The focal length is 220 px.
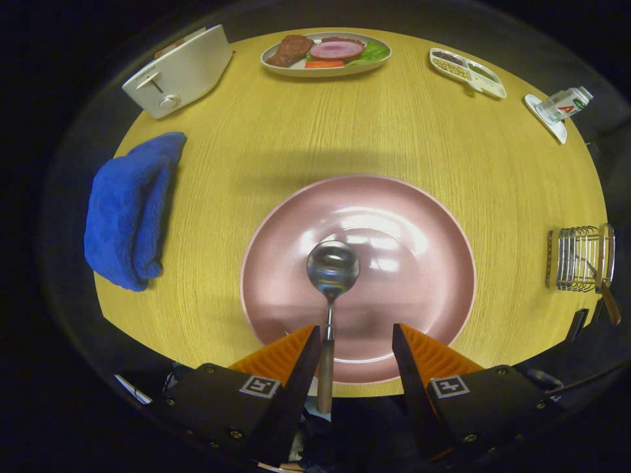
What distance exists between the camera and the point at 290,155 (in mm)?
209

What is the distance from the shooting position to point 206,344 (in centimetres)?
19.4

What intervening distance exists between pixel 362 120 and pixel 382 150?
0.170ft

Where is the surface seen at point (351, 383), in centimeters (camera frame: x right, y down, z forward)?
(2.3, 14.5, 14.3)

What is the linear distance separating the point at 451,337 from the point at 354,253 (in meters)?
0.129

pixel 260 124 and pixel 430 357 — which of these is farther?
pixel 260 124

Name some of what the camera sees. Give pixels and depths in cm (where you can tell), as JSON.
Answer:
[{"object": "fork", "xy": [604, 288]}, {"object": "spoon", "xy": [332, 276], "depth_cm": 16.2}, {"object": "wire holder", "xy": [576, 257]}, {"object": "pink plate", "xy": [435, 263], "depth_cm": 17.3}]

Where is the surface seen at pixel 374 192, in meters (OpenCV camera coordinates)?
(0.048, -0.043, 0.172)

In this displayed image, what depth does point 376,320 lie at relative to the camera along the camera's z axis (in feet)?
0.576

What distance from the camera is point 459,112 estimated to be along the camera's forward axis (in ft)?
0.653

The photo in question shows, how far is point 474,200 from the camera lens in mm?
188

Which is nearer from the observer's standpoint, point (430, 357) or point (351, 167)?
point (430, 357)

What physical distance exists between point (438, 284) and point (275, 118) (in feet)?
0.889

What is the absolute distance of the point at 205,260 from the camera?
20.5 centimetres

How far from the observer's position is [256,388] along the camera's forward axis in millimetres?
63

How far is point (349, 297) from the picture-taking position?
0.590ft

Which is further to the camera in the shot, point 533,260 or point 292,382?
point 533,260

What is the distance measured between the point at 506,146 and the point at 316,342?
0.355 metres
